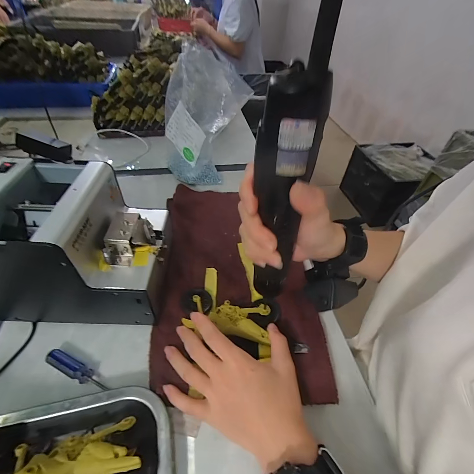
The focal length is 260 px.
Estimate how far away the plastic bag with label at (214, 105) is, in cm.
47.5
